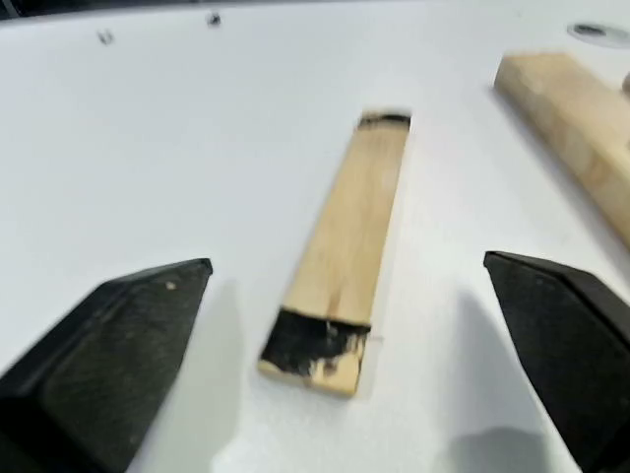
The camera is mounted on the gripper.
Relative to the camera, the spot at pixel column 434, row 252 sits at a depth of five inches.
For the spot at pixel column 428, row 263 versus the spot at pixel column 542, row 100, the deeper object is the spot at pixel column 542, row 100.
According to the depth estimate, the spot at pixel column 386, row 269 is five inches from the camera.
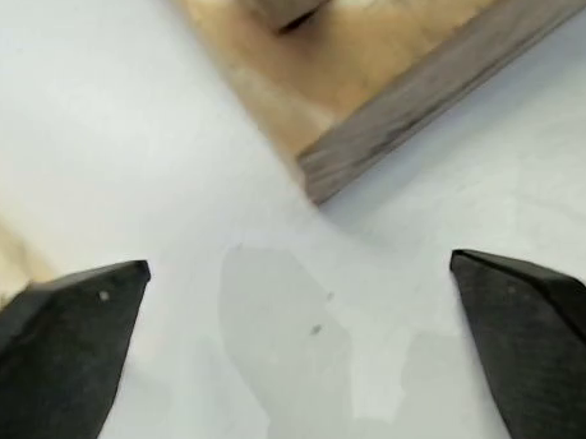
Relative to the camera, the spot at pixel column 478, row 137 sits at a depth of five inches.
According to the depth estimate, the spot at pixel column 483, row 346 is three inches from the camera.
